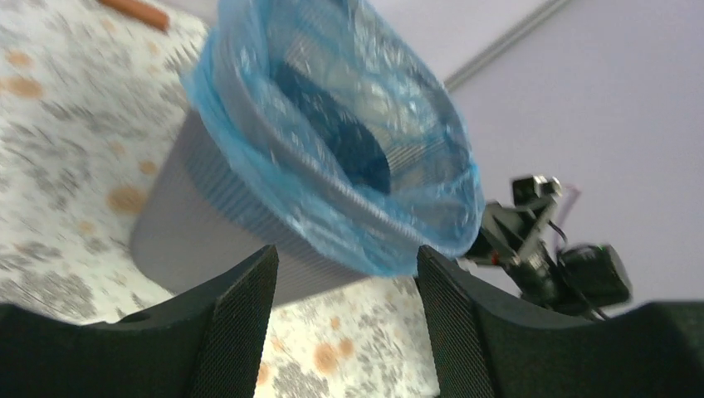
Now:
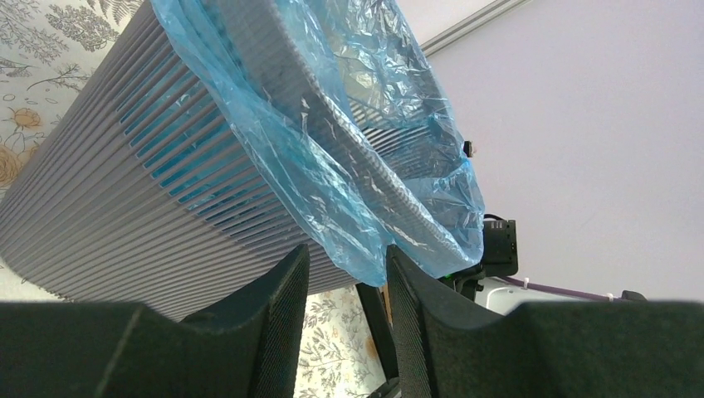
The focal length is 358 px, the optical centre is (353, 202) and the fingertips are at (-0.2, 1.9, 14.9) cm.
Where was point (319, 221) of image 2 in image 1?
[298, 221]
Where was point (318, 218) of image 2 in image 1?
[297, 218]
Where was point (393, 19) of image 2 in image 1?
[397, 53]
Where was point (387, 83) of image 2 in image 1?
[401, 108]
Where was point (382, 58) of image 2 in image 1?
[393, 88]
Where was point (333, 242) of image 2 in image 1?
[315, 237]
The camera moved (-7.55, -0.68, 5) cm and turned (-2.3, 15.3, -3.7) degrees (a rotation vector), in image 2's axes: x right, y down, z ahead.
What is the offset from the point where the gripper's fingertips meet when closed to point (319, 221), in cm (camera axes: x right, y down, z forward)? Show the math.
In image 1: (298, 221)
Lens distortion: small
With the camera's turn undone = (298, 221) rotated by (2.3, -15.3, 3.7) degrees = (193, 200)
Disparity in x = 193 - 319 = -126 px
Pixels from centre = 193 - 353 = -160 px
Depth = (focal length * move right - pixels from centre * move ahead) / disparity = (358 * (-7.55) - (-160) * 5) / (-126) = (-2702.9 - (-800)) / (-126) = -1902.9 / (-126) = 15.1 cm
Right of the camera = (x - centre x) * depth / focal length = (319 - 353) * 15.1 / 358 = -1.4 cm
Down from the camera = (y - centre y) * depth / focal length = (221 - 202) * 15.1 / 358 = 0.8 cm
From the fingertips = (right, down, depth) - fingertips = (-1.4, 0.8, 15.1) - (-0.2, 1.9, 14.9) = (-1.2, -1.1, 0.2) cm
Between the fingers? maybe
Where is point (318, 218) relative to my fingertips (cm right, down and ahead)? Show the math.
In image 1: (297, 218)
Lens distortion: small
With the camera's turn undone = (297, 218) rotated by (2.3, -15.3, 3.7) degrees = (192, 197)
Disparity in x = 192 - 318 = -126 px
Pixels from centre = 192 - 353 = -161 px
Depth = (focal length * move right - pixels from centre * move ahead) / disparity = (358 * (-7.55) - (-161) * 5) / (-126) = (-2702.9 - (-805)) / (-126) = -1897.9 / (-126) = 15.1 cm
Right of the camera = (x - centre x) * depth / focal length = (318 - 353) * 15.1 / 358 = -1.5 cm
Down from the camera = (y - centre y) * depth / focal length = (218 - 202) * 15.1 / 358 = 0.7 cm
From the fingertips = (right, down, depth) - fingertips = (-1.5, 0.7, 15.1) - (-0.2, 1.9, 14.9) = (-1.3, -1.2, 0.2) cm
Between the fingers? maybe
